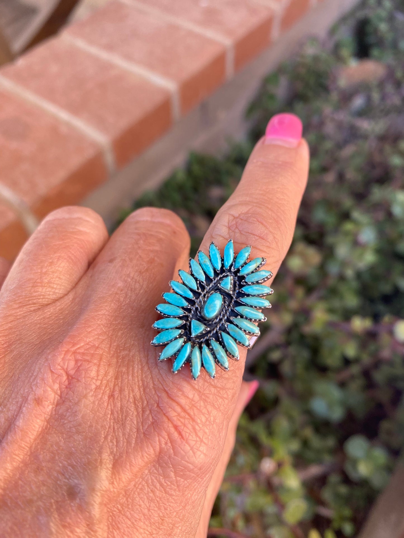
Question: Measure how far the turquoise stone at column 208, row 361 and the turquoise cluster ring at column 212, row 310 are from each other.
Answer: 0.013 meters.

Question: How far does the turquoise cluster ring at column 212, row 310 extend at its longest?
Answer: 0.038 meters.

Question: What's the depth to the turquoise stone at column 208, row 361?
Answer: 0.150 meters.

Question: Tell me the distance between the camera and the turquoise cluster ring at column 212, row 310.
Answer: 0.149 meters.

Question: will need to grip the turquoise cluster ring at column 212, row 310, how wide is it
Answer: 0.027 meters.

